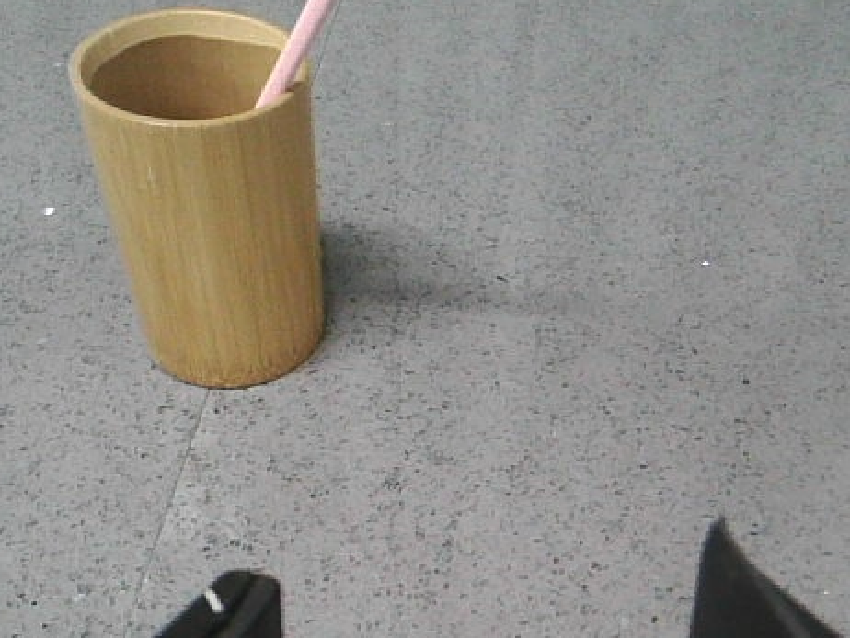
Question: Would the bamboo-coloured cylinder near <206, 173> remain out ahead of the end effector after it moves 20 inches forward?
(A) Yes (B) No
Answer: B

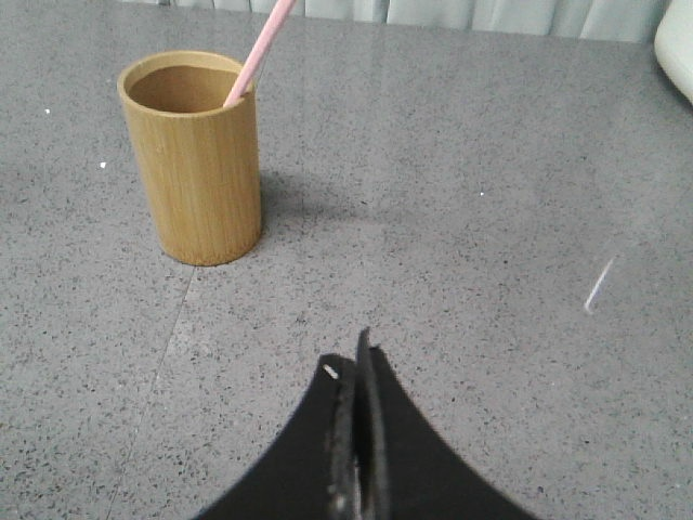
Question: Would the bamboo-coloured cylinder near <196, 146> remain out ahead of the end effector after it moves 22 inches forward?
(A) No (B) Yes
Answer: A

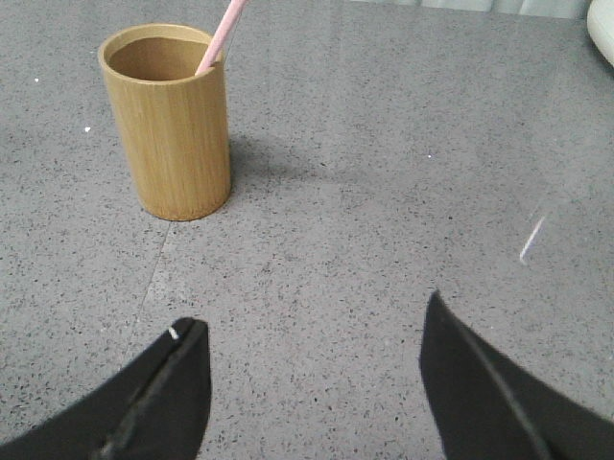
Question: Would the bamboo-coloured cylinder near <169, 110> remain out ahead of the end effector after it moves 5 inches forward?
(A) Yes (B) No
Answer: A

